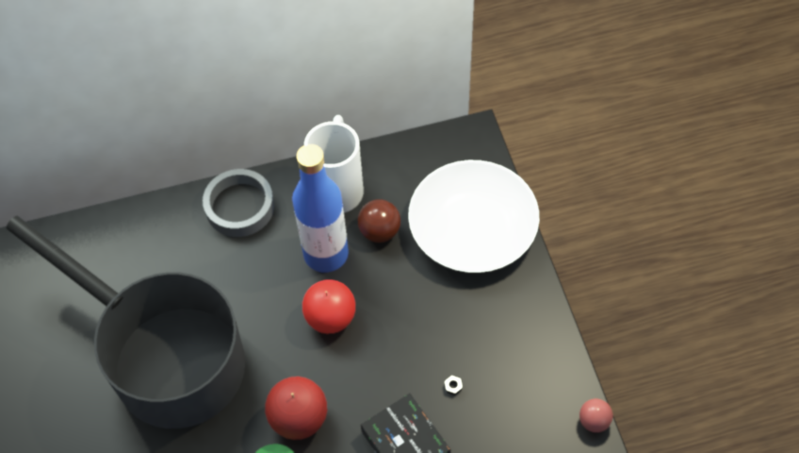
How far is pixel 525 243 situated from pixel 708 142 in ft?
3.230

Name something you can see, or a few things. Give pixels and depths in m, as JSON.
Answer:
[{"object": "pot", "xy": [158, 340], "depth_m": 1.464}, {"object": "ball", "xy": [595, 415], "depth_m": 1.363}]

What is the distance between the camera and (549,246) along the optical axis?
222.7 cm

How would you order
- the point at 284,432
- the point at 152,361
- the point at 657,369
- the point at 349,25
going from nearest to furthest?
the point at 284,432 < the point at 152,361 < the point at 349,25 < the point at 657,369

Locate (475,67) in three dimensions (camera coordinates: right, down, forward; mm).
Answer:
(163, -340, 2454)

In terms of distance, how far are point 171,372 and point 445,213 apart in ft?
1.369

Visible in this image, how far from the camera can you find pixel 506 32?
8.205ft

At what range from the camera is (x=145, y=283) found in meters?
1.414

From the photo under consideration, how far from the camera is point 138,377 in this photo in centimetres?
143.9

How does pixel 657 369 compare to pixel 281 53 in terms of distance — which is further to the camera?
pixel 657 369

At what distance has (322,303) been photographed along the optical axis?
142.2cm

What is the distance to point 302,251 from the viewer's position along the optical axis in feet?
4.934

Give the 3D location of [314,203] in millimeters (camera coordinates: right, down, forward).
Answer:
(-103, -28, 1379)

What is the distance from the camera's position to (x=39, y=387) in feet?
4.724

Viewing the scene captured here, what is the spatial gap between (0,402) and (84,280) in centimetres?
19.3

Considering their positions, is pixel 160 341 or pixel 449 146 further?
pixel 449 146

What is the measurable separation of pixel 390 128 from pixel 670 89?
2.707 ft

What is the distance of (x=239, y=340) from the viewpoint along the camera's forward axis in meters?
1.403
